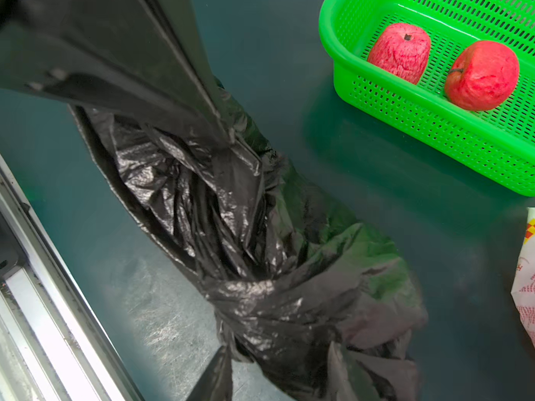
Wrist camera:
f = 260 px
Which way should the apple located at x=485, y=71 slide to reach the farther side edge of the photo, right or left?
Left
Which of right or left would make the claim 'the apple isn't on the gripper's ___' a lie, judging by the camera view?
Right
